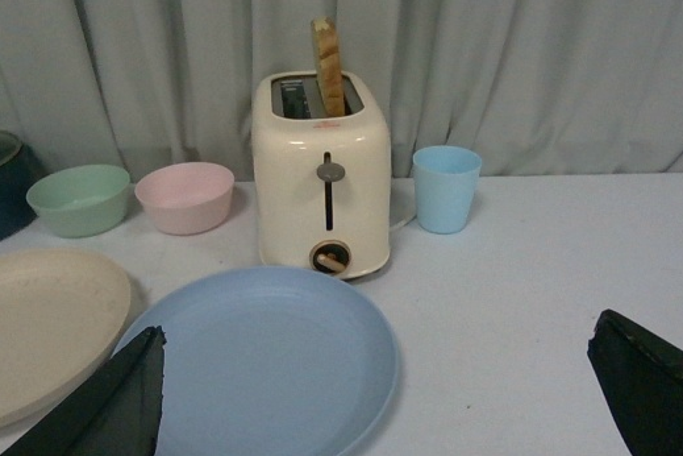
The end effector points straight at the blue plate located at <267, 369> after shifting 4.6 centimetres to the left and 25.6 centimetres down.
Along the gripper's pointing direction, the blue plate located at <267, 369> lies ahead of the fingertips by 23.0 centimetres.
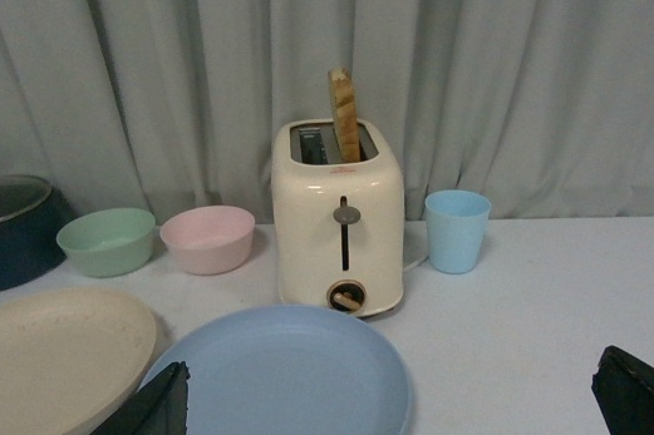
The end effector points straight at the blue plate located at <286, 404> after shifting 4.6 centimetres to the left and 25.6 centimetres down.
Along the gripper's pointing direction, the blue plate located at <286, 404> lies ahead of the fingertips by 22.8 centimetres.
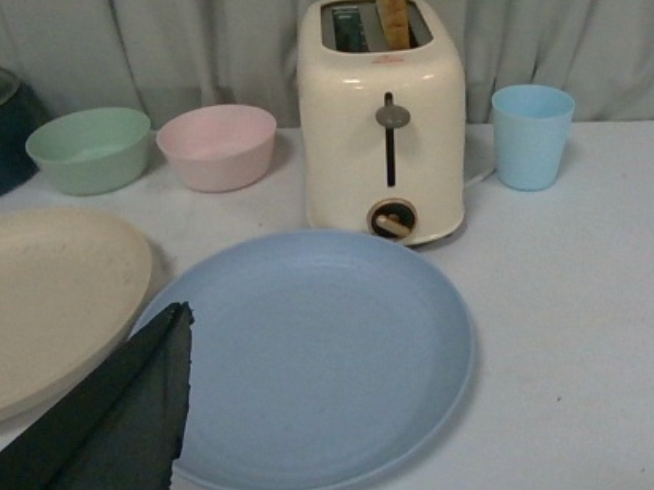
The end effector points straight at the blue plate located at <316, 356> after shifting 4.6 centimetres to the left and 25.5 centimetres down.
Along the gripper's pointing direction, the blue plate located at <316, 356> lies ahead of the fingertips by 22.8 centimetres.
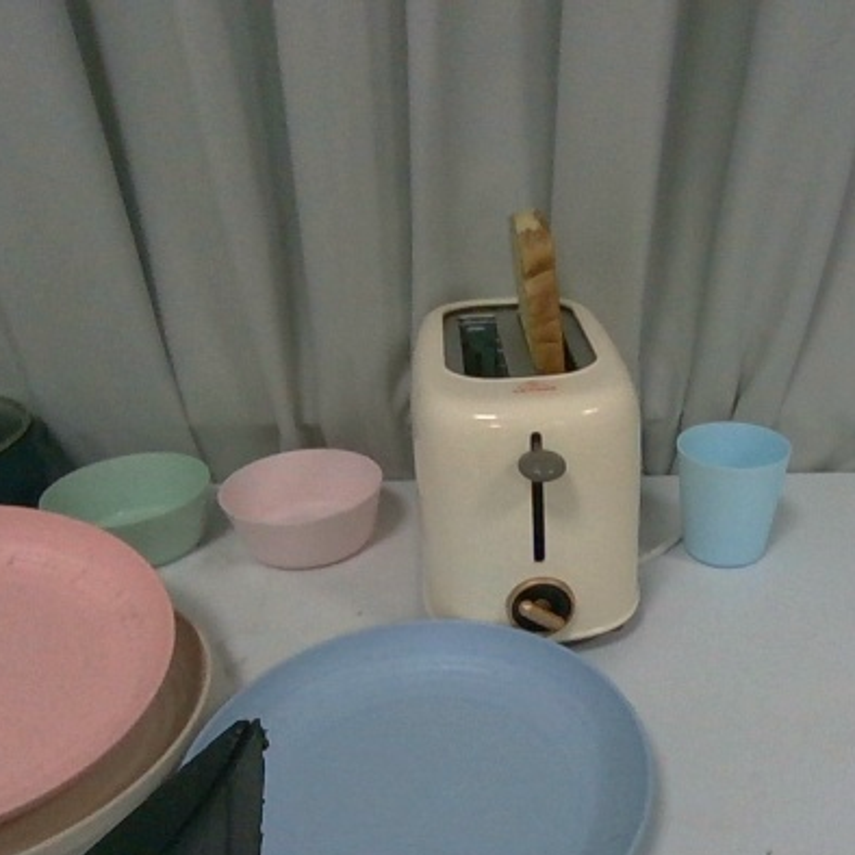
The end effector points straight at the blue plate located at <437, 793> after shifting 4.6 centimetres to the left and 25.5 centimetres down.
Along the gripper's pointing direction, the beige plate located at <81, 814> lies ahead of the fingertips by 20.8 centimetres.
